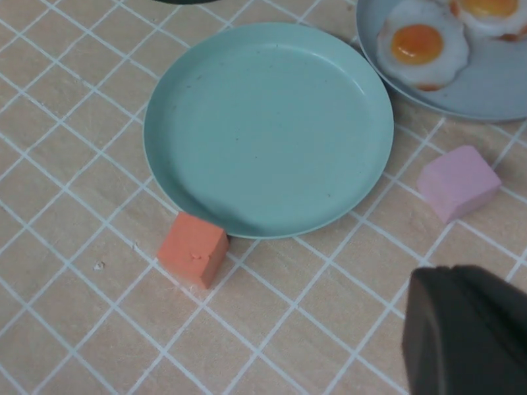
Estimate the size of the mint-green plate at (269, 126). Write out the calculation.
Physical size ≈ 18.7 cm
Opposite edges: (143, 131), (392, 131)
Size in pixels = 392 − 143 = 249 px
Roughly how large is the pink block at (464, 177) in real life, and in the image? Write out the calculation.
Physical size ≈ 4.5 cm
Opposite edges: (429, 204), (485, 162)
Size in pixels = √((485 − 429)² + (204 − 162)²) = 70 px
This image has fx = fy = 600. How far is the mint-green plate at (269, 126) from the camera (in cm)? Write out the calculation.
Depth = focal length × physical size ÷ size in pixels = 600 × 18.7 ÷ 249 = 45.1 cm
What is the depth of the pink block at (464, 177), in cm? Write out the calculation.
Depth = focal length × physical size ÷ size in pixels = 600 × 4.5 ÷ 70 = 38.6 cm
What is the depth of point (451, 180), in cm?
39.5
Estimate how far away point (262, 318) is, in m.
0.40
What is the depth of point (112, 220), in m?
0.45
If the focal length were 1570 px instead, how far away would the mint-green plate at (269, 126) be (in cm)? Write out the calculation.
Depth = focal length × physical size ÷ size in pixels = 1570 × 18.7 ÷ 249 = 117.9 cm
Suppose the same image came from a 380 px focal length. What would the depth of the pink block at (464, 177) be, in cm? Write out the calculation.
Depth = focal length × physical size ÷ size in pixels = 380 × 4.5 ÷ 70 = 24.4 cm
